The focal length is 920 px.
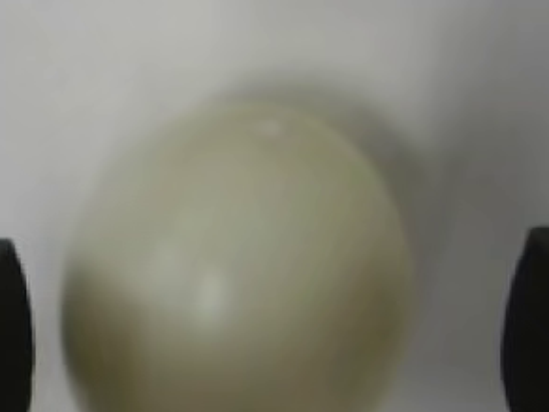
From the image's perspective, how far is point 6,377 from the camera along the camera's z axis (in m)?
0.112

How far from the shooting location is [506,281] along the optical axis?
14.7 cm

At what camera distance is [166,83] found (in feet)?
0.450

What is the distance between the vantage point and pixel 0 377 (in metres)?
0.110

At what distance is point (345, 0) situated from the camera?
130mm

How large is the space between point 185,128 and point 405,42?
0.035 m

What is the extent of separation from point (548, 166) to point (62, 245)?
0.077 metres

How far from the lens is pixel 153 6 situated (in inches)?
5.22

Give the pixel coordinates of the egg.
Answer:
(237, 301)

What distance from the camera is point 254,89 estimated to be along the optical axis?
13.7cm

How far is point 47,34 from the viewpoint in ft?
0.445

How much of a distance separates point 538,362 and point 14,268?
0.209 ft

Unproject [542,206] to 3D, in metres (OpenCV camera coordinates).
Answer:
(0.041, 0.000, 0.141)

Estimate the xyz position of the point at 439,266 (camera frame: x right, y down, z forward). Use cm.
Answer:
(2.6, 0.9, 14.7)
